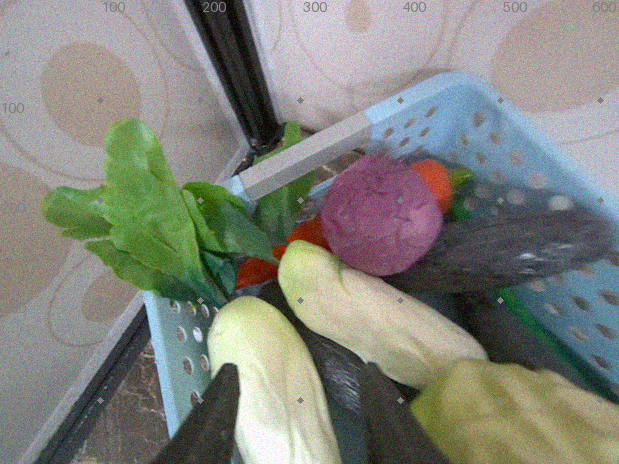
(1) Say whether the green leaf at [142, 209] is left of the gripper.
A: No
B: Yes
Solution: B
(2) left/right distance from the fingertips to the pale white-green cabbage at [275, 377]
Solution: left: 0.01 m
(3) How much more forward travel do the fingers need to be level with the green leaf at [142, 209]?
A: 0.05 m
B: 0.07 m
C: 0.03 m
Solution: A
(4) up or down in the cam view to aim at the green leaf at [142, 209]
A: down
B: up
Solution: B
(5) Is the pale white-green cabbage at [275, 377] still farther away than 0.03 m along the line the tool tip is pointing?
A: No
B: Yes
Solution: A
